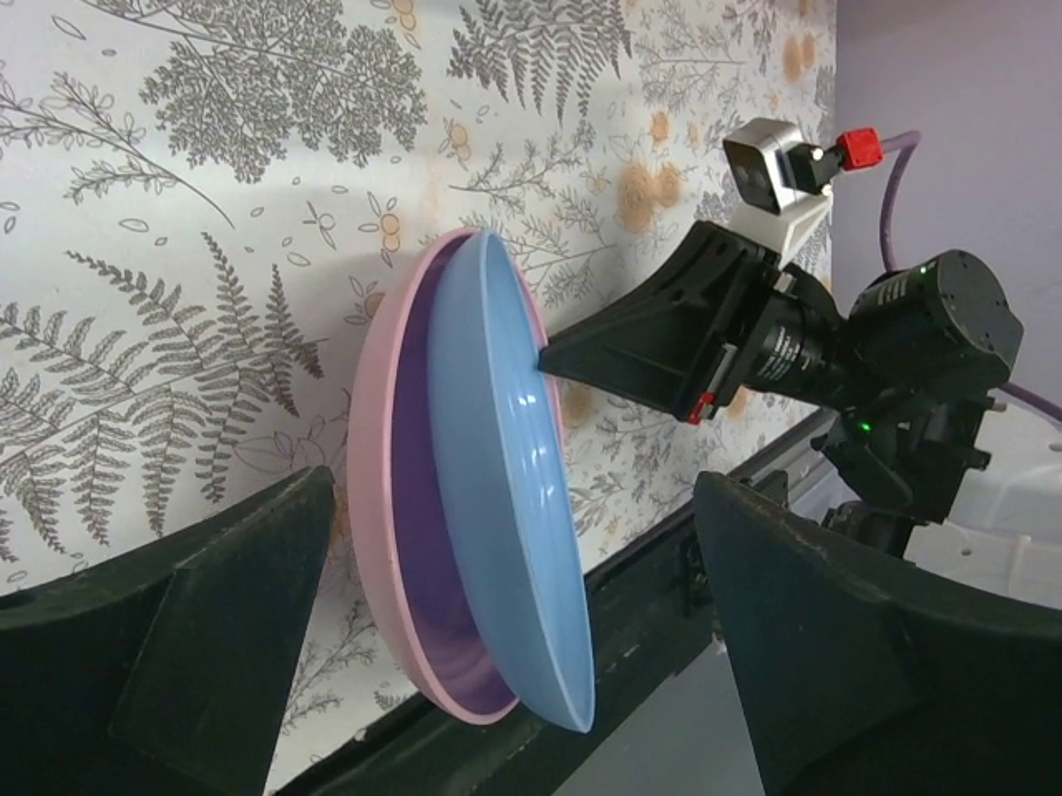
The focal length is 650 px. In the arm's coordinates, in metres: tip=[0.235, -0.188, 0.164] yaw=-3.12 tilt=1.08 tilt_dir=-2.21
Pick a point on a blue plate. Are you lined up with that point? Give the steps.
Blue plate: pixel (500, 460)
Going straight down, the gripper lands at: (379, 455)
Offset right in the picture: about 0.016 m
Offset up in the picture: about 0.001 m
Picture right, in the arm's axes = (cos(yaw), sin(yaw)) = (cos(-3.12), sin(-3.12)) = (-1.000, -0.022)
Picture up, in the arm's axes = (-sin(yaw), cos(yaw)) = (0.022, -1.000)
Move = offset right * picture right + offset up * picture up = 0.016 * (-1.000, -0.022) + 0.001 * (0.022, -1.000) = (-0.016, -0.001) m
Target = tip + move = (0.235, -0.188) + (-0.016, -0.001) = (0.219, -0.189) m
Length of the move = sqrt((-0.016)^2 + (-0.001)^2) = 0.016 m
Lined up (within 0.02 m)? 0.016 < 0.02, so yes
